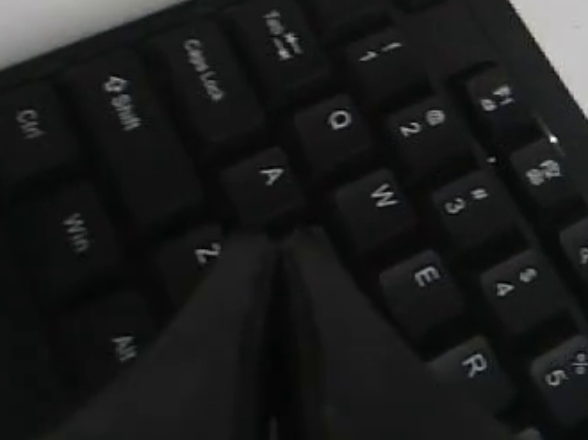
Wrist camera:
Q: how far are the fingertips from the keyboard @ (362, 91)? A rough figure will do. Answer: 8 cm
